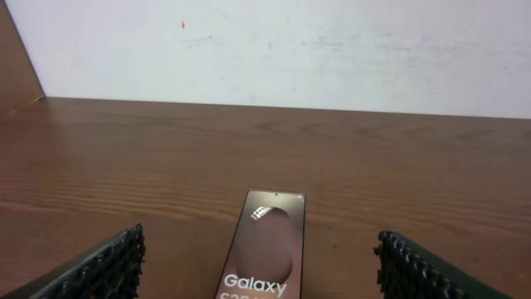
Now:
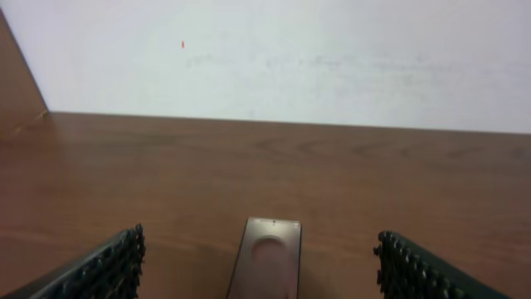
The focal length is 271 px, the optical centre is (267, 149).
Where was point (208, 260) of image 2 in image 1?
[206, 230]
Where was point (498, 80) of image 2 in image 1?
[505, 62]
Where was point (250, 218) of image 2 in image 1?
[250, 191]
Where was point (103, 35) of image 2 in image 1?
[102, 15]
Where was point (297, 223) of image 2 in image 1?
[301, 196]
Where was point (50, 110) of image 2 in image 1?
[46, 95]
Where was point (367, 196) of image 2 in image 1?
[374, 173]
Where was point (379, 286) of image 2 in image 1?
on the gripper
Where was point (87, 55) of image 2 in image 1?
[86, 37]
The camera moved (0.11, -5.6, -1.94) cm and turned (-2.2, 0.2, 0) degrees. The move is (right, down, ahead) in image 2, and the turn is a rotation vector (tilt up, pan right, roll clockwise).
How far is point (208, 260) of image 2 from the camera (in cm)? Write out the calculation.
In image 1: (206, 230)
Lens distortion: small
With the camera's turn undone = (206, 230) rotated by (2.2, -0.2, 0) degrees = (206, 219)
Parallax in y = 219 - 260 = -41 px
Pixels from centre = 219 - 149 = 70 px
Depth = (focal length × move down - pixels from centre × move ahead) / parallax = (271 × (-5.6) - 70 × (-1.94)) / (-41) = (-1517.6 - (-135.8)) / (-41) = -1381.8 / (-41) = 33.7 cm
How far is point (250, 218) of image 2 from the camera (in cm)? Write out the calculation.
In image 1: (250, 191)
Lens distortion: small
With the camera's turn undone = (250, 191) rotated by (2.2, -0.2, 0) degrees = (249, 180)
Parallax in y = 180 - 218 = -38 px
Pixels from centre = 180 - 149 = 31 px
Depth = (focal length × move down - pixels from centre × move ahead) / parallax = (271 × (-5.6) - 31 × (-1.94)) / (-38) = (-1517.6 - (-60.14)) / (-38) = -1457.46 / (-38) = 38.4 cm
